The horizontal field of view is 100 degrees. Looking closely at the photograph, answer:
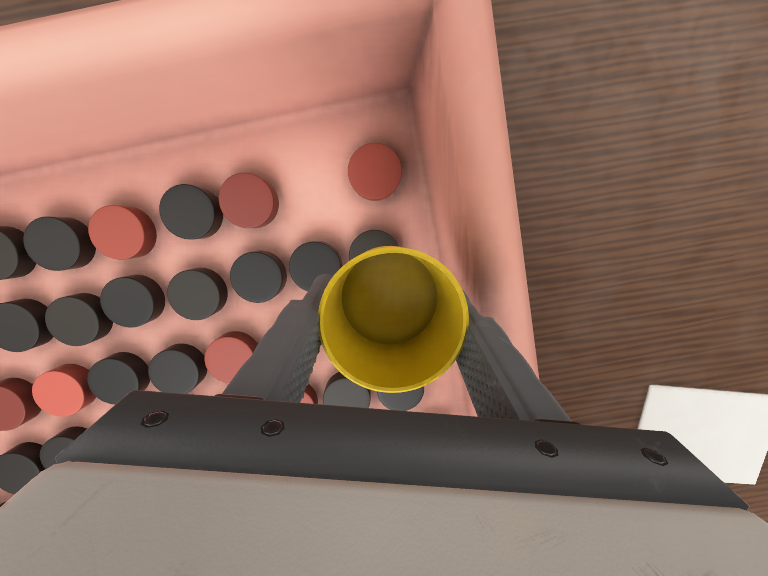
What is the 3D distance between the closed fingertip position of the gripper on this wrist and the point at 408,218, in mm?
118

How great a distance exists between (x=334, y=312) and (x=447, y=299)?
62mm

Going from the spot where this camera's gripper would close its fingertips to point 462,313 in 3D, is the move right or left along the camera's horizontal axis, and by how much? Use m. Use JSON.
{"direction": "right", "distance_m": 0.033}

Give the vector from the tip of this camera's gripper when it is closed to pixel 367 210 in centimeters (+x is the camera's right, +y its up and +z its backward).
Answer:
(-1.8, 7.7, -8.9)

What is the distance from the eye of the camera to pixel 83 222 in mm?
290

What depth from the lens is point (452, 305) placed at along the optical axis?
0.168 metres

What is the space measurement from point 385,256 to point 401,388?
7.8 cm

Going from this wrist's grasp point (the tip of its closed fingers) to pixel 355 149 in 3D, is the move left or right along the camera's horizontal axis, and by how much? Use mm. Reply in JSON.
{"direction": "left", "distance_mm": 28}

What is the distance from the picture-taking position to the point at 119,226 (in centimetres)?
27.6

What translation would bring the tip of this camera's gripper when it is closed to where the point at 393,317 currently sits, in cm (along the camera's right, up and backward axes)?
(0.3, -1.2, 0.5)

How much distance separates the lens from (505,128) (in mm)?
182

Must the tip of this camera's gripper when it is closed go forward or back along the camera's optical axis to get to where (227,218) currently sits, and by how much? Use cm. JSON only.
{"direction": "forward", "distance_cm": 7.0}

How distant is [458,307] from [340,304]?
0.073 m

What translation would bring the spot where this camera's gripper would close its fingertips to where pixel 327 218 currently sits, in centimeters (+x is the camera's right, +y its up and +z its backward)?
(-5.5, 7.0, -8.9)

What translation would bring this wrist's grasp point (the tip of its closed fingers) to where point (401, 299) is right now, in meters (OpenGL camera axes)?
(0.008, -0.001, 0.007)

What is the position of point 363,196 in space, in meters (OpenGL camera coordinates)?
(-0.018, 0.078, -0.279)

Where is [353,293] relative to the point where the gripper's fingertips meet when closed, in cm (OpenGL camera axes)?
(-2.2, 0.3, 0.8)

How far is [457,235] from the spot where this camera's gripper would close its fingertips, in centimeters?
6.6

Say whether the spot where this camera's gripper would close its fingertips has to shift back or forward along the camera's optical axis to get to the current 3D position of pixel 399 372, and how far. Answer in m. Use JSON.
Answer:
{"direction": "back", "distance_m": 0.037}

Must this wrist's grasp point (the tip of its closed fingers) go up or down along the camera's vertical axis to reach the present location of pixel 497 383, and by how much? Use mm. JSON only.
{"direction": "down", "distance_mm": 27}
